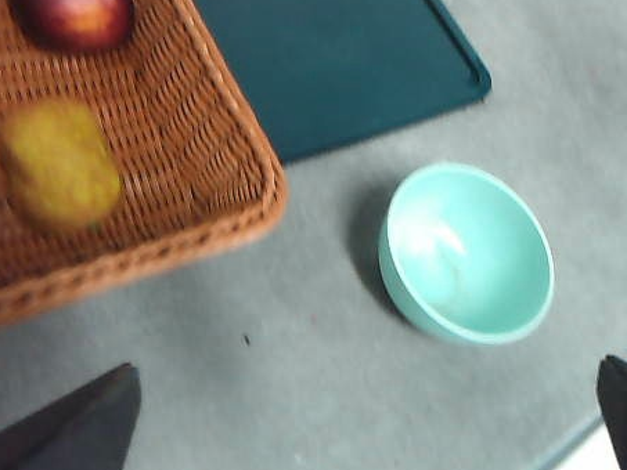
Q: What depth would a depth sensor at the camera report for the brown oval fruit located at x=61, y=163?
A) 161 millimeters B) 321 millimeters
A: B)
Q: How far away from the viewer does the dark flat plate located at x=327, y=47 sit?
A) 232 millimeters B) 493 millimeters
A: B)
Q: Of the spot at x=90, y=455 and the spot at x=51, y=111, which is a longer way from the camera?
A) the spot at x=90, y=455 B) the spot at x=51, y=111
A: B)
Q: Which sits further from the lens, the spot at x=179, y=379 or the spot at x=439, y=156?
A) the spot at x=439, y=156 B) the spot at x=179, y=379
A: A)
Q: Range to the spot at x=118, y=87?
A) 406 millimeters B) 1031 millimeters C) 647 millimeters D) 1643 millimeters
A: A)
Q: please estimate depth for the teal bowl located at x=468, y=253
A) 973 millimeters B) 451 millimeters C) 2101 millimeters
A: B)
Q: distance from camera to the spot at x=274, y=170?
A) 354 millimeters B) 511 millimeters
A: A)
